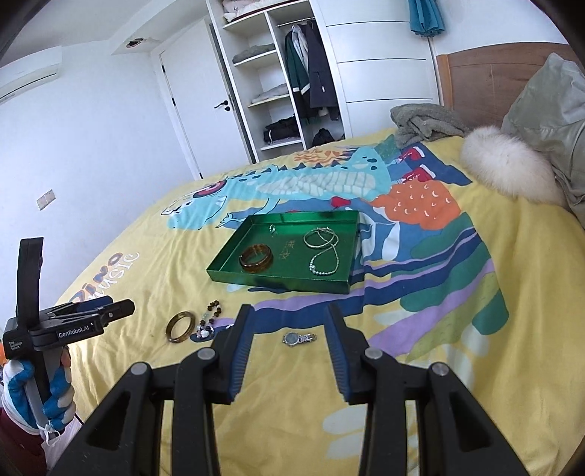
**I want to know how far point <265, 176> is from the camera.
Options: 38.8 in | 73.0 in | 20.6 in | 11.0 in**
38.8 in

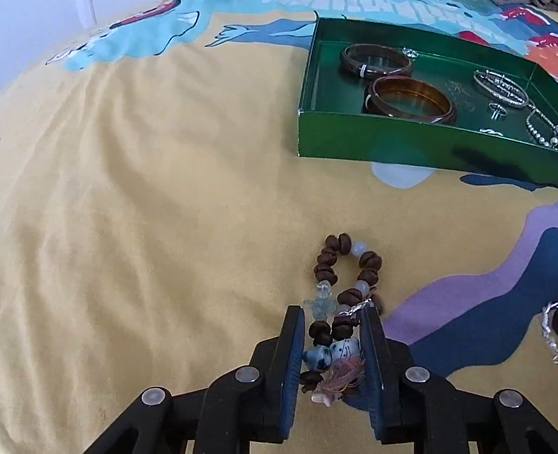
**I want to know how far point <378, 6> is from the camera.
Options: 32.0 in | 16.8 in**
16.8 in

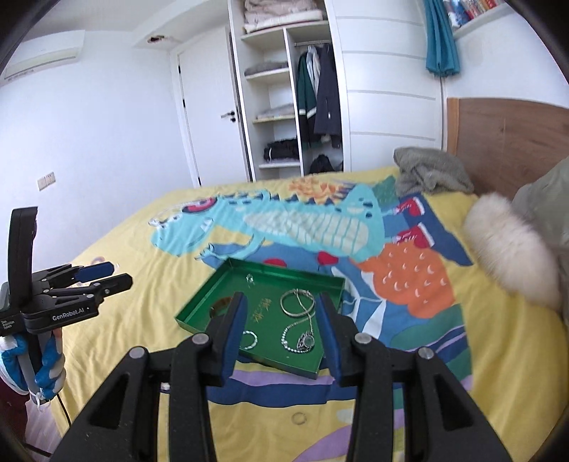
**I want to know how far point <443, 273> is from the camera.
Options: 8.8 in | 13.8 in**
13.8 in

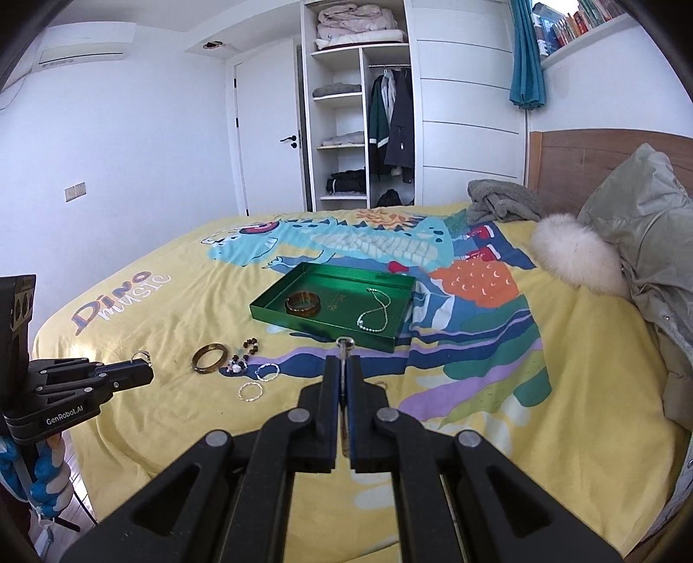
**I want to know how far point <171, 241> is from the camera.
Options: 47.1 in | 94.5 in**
47.1 in

